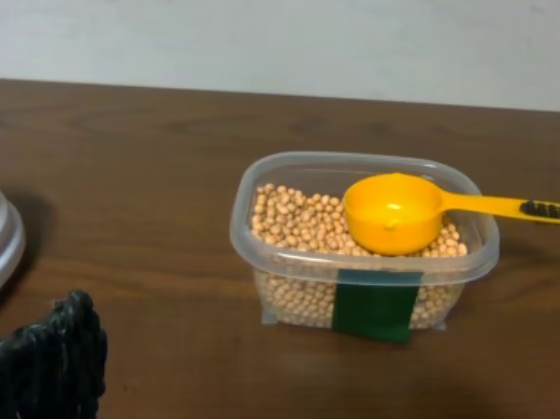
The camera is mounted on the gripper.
From the end effector fingertips to the yellow scoop seen at [396, 203] it is two hundred ten millimetres.
